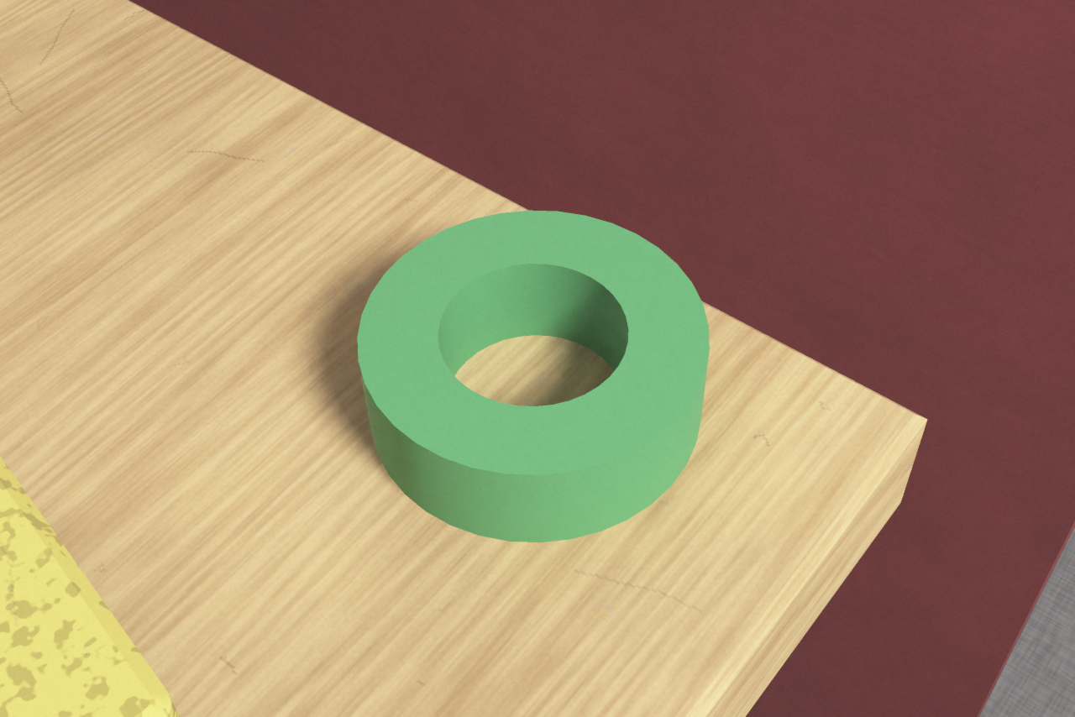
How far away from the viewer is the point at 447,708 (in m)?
0.21

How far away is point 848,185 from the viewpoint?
613 mm

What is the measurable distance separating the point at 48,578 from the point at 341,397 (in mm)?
78

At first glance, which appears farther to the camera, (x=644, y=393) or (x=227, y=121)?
(x=227, y=121)

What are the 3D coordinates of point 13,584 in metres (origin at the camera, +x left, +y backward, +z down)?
(0.067, -0.177, 0.029)

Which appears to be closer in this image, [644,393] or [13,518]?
[13,518]

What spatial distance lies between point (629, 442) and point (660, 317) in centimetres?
2.7

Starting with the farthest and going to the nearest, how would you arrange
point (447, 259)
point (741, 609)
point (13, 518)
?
1. point (447, 259)
2. point (741, 609)
3. point (13, 518)

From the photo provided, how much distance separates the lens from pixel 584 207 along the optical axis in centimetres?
74.5

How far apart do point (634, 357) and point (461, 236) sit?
0.04 metres

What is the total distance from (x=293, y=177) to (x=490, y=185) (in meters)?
0.51

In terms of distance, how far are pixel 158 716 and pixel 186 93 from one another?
174mm

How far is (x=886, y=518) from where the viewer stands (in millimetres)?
259

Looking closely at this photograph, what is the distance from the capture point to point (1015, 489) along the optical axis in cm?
66.8

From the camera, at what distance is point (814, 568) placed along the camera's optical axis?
0.22m

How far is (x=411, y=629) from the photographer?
216mm

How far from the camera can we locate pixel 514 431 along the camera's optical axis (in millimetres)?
217

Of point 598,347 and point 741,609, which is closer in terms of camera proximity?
point 741,609

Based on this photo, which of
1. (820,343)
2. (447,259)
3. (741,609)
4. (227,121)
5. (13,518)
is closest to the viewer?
(13,518)

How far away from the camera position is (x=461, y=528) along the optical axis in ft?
0.75

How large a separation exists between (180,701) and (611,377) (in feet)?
0.28

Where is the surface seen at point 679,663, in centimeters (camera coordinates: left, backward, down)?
(-2.2, -21.1, 4.7)

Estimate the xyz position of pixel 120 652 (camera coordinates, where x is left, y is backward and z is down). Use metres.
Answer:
(0.052, -0.170, 0.036)
